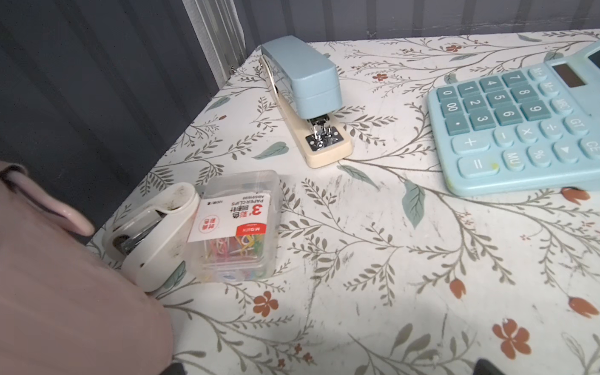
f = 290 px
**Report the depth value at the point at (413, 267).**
0.158 m

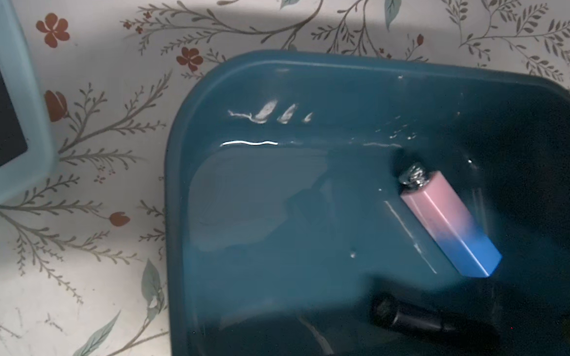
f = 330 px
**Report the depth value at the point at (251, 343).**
0.174 m

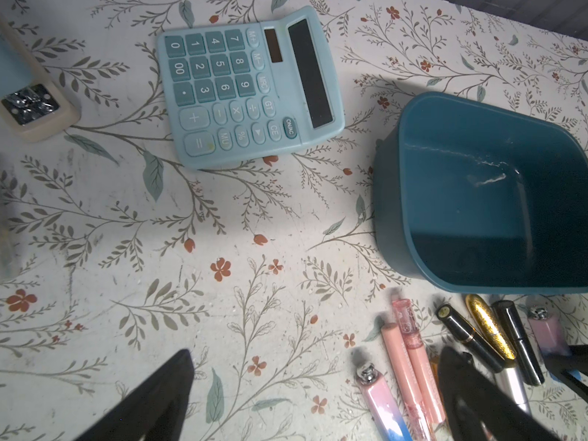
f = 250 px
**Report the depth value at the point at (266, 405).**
0.201 m

